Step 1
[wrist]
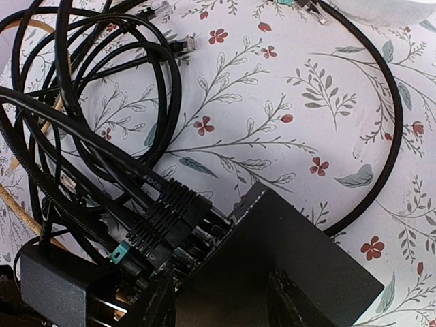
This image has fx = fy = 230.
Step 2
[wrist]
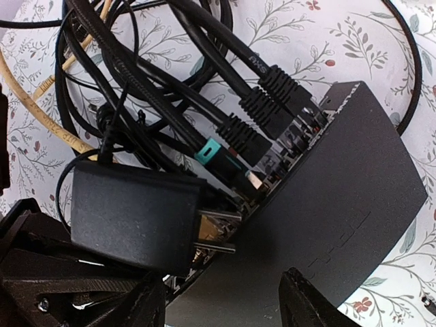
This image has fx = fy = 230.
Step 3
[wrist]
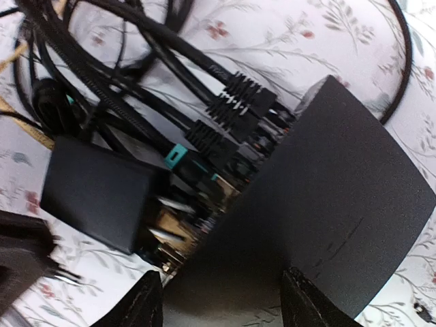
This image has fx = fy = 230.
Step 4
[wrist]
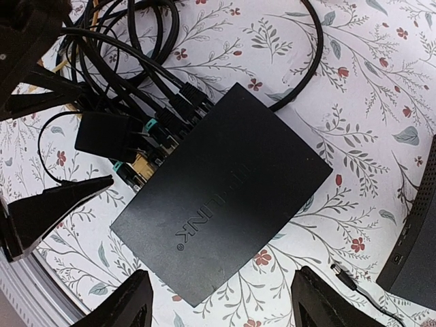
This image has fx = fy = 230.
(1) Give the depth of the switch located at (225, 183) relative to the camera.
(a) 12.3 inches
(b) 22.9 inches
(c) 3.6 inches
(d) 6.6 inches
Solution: d
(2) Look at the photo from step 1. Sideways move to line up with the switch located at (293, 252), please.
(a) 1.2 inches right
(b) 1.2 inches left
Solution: a
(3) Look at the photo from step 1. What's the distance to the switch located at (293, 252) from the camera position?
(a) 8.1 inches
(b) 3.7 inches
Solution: b
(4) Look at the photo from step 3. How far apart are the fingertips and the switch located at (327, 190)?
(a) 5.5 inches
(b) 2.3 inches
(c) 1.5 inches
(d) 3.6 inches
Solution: b
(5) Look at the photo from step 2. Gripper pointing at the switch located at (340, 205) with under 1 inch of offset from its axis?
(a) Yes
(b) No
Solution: b
